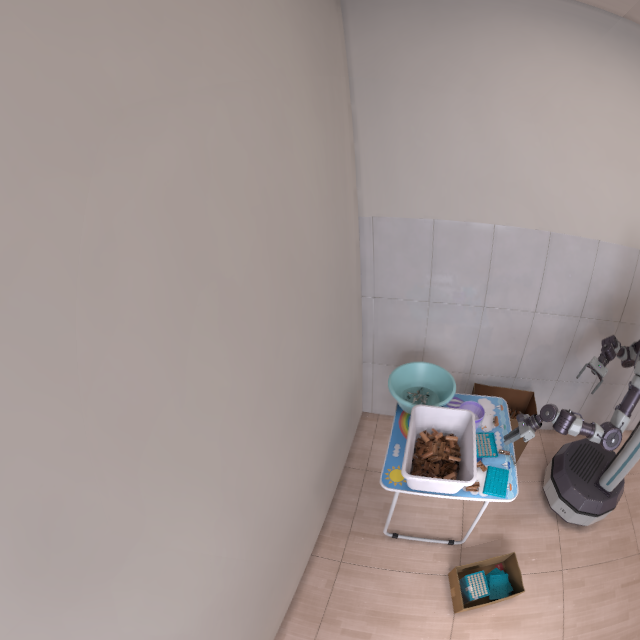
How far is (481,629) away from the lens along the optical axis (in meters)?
0.755

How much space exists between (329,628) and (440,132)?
2293mm

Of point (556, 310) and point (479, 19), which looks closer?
point (479, 19)

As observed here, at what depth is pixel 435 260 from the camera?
145.9cm

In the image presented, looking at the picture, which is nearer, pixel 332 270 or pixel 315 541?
pixel 332 270

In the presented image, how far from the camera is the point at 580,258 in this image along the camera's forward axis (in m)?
1.159

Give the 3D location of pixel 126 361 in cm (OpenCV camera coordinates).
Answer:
(-24.7, 5.3, 34.1)

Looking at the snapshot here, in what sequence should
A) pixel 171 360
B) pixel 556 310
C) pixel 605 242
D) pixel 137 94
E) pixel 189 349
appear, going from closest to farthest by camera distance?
1. pixel 137 94
2. pixel 171 360
3. pixel 189 349
4. pixel 605 242
5. pixel 556 310

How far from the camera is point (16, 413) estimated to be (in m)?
0.192

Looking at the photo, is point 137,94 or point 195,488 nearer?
point 137,94

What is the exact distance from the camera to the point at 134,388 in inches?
13.97

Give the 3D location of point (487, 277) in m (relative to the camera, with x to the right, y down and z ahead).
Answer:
(0.846, -0.215, 1.403)

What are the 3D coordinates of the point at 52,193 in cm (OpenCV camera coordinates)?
(-27.3, -12.9, 21.4)

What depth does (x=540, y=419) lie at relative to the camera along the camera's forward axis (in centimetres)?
92.8

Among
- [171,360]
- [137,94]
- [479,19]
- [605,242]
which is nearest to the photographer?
[137,94]

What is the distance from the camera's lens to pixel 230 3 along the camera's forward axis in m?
0.362

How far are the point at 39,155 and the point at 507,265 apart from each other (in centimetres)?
167.2

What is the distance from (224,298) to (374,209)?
1.116 meters

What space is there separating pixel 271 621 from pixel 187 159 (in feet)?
5.006

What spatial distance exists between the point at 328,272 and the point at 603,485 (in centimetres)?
180.4

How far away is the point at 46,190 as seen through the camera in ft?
0.677

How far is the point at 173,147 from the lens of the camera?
1.195 ft

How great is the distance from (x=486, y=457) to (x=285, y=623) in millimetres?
1179
